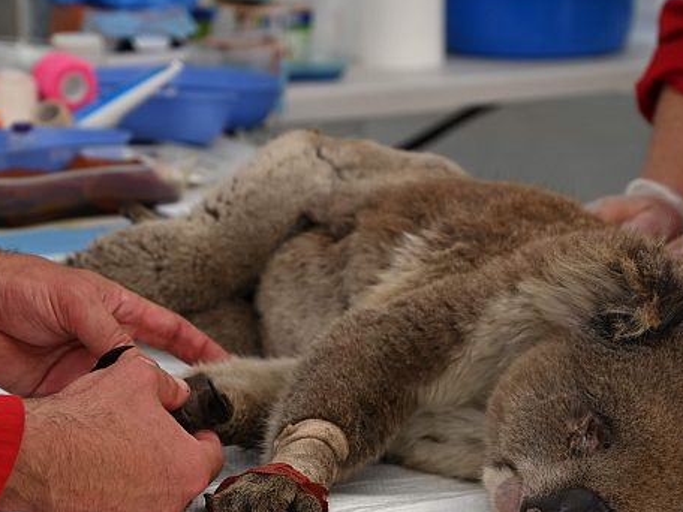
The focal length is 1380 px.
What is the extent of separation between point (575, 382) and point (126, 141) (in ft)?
4.68

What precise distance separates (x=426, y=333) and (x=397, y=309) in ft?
0.17

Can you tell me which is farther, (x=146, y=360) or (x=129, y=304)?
(x=129, y=304)

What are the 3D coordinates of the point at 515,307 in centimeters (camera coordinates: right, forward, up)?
(20, 163, -6)

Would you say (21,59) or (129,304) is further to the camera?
(21,59)

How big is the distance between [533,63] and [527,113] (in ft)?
4.52

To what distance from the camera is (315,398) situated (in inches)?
61.8

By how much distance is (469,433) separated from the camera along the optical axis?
65.0 inches

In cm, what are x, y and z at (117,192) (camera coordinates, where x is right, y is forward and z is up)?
(-41, 251, 12)

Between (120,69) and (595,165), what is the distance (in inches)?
110

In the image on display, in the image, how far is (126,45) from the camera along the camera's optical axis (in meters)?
3.39

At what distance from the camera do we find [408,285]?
1834 millimetres

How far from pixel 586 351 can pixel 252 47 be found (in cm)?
188

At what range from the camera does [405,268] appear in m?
1.87

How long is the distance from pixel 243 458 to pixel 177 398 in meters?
0.22

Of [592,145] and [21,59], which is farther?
[592,145]

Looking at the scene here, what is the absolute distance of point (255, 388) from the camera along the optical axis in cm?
175

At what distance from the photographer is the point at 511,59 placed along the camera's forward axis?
4.13 metres

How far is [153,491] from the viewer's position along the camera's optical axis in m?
1.32

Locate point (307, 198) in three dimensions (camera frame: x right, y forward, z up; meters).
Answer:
(-0.05, 2.11, 0.09)

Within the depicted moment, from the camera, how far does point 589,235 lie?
1.64 meters

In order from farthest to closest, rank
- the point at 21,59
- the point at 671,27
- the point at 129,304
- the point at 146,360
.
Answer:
the point at 21,59 → the point at 671,27 → the point at 129,304 → the point at 146,360

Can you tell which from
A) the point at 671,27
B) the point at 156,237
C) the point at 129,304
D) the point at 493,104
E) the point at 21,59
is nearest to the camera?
the point at 129,304
